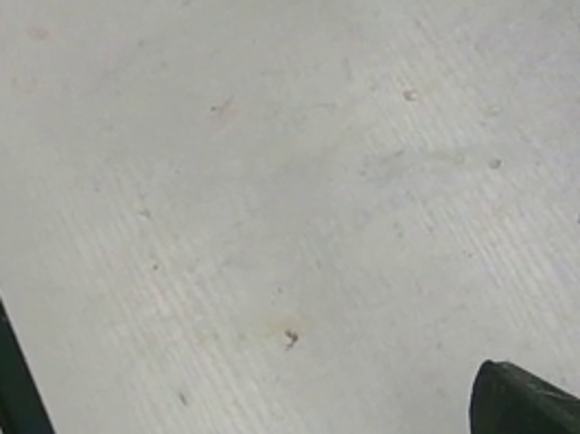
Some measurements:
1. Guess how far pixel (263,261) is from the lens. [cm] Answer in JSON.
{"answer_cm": 34.5}
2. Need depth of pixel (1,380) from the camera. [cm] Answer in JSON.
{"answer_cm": 36.3}
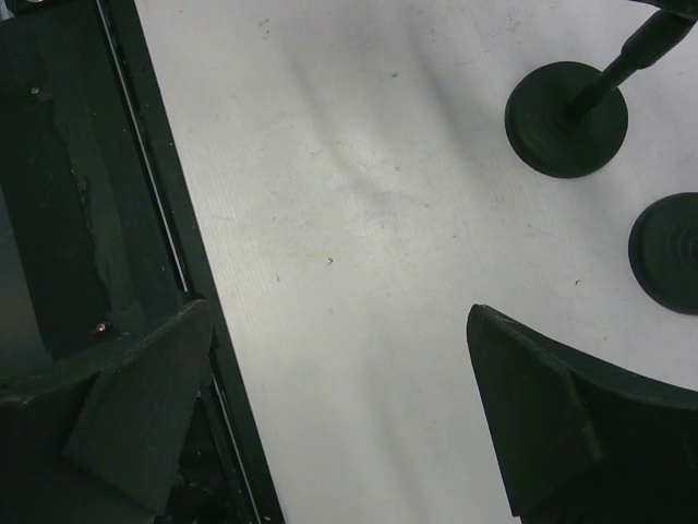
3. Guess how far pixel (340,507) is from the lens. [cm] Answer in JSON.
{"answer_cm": 36.5}
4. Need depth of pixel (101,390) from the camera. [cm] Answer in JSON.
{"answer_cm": 8.2}
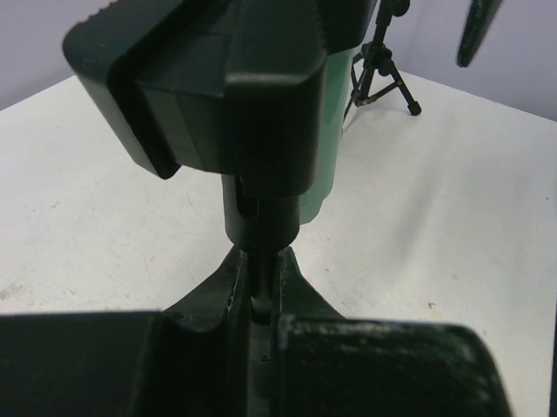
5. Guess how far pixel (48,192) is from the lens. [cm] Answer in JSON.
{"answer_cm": 38.0}
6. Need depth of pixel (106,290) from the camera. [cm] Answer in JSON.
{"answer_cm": 31.1}
